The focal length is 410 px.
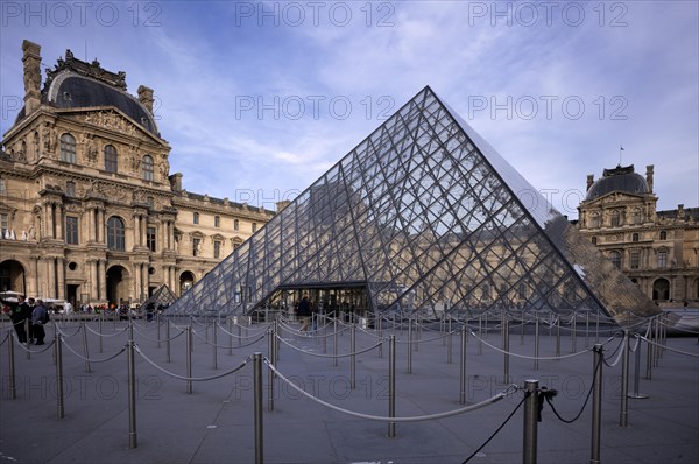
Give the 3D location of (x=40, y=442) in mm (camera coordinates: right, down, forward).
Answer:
(-2904, 1975, 3814)

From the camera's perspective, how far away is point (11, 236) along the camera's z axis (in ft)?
104

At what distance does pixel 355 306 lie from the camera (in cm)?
1641

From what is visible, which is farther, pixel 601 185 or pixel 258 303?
pixel 601 185

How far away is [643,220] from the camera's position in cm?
5450

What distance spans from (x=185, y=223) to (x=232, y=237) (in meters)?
6.37

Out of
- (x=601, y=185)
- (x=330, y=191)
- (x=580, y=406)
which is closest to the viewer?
(x=580, y=406)

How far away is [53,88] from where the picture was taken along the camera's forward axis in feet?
113

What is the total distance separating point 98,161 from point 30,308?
29.6m

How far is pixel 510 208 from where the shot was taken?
13.7 metres

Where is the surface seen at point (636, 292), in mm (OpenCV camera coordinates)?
(12636, 2640, 17875)

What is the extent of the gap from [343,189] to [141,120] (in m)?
32.1

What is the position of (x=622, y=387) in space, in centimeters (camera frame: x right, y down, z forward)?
(282, 160, 419)

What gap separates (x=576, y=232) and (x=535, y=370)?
16.1m

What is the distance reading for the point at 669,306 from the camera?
4669 cm

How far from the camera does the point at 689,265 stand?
5194cm

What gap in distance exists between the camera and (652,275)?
53.1 metres

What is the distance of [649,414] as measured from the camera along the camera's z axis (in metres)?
4.54

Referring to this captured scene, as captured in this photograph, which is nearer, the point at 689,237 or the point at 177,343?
the point at 177,343

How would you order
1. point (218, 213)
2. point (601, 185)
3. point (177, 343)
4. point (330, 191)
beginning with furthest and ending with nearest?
1. point (601, 185)
2. point (218, 213)
3. point (330, 191)
4. point (177, 343)

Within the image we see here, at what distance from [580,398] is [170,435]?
4878mm

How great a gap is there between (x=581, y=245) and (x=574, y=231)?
6.37 feet

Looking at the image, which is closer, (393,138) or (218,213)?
(393,138)
